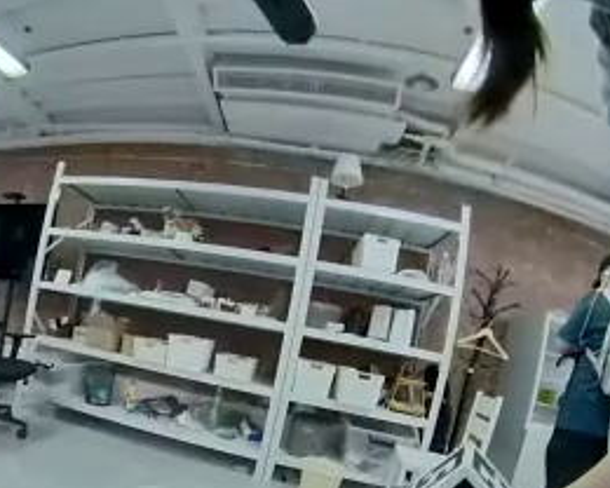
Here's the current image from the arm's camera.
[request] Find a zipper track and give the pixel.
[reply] Can't see any zipper track.
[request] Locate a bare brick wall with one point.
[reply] (146,165)
